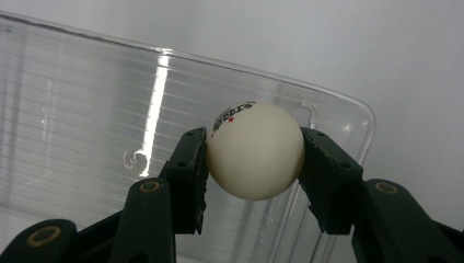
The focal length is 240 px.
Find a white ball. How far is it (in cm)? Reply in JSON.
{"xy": [255, 144], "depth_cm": 8.1}
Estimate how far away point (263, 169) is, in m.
0.080
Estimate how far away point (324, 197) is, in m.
0.075
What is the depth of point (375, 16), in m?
0.158
